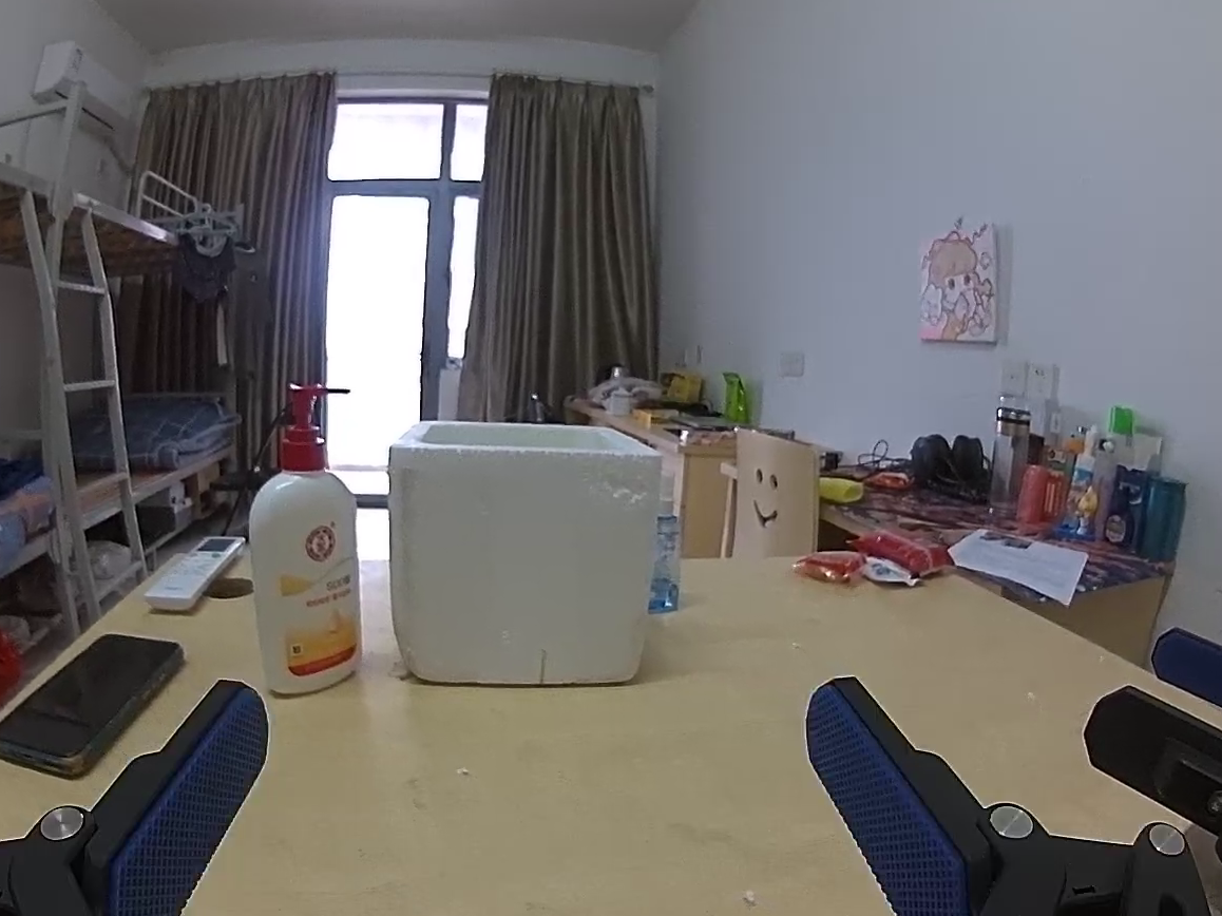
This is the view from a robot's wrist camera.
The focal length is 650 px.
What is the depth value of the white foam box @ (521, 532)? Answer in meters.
approx. 0.410m

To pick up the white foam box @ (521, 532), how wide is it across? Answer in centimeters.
approx. 17.0cm

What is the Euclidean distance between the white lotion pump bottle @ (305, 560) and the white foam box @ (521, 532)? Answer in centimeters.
approx. 13.7cm

